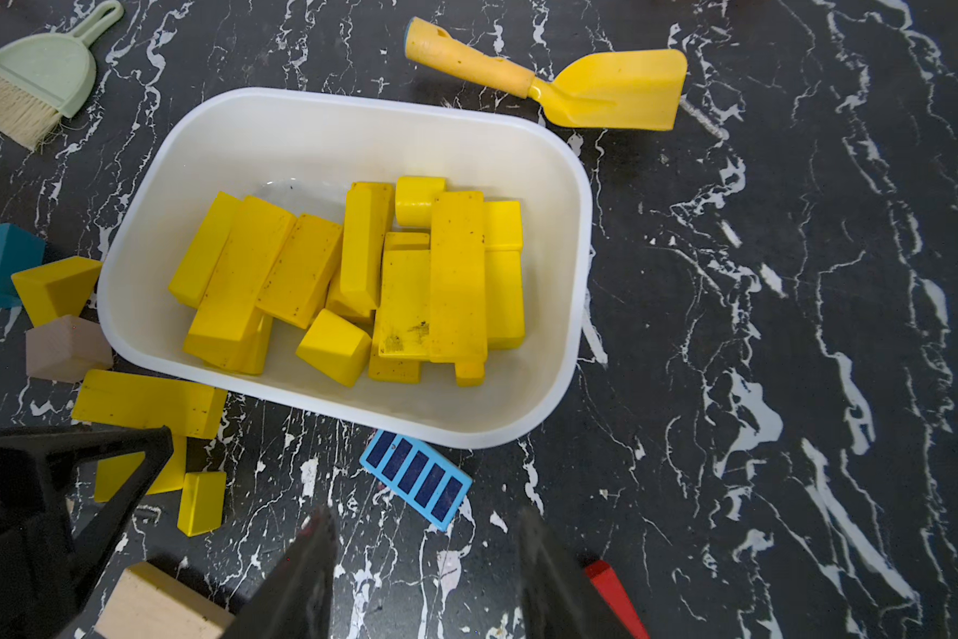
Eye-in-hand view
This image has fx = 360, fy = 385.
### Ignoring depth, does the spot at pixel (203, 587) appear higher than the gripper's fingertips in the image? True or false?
false

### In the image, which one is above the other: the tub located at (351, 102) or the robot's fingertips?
the tub located at (351, 102)

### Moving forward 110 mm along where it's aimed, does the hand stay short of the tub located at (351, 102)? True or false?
true

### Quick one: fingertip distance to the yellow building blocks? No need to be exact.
approximately 127 mm

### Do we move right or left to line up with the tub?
left

